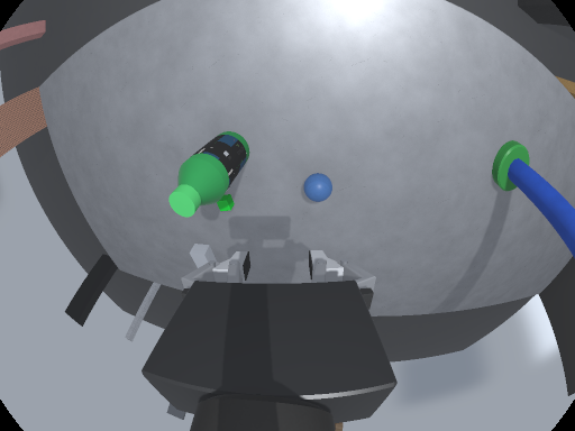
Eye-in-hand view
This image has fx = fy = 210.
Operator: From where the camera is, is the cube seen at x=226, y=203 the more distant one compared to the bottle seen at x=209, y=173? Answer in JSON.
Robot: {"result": true}
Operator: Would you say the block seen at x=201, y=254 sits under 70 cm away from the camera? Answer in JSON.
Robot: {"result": true}
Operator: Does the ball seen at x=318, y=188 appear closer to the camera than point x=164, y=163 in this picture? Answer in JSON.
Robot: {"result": true}
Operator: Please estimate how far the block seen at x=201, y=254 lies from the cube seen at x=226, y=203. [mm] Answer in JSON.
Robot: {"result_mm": 153}
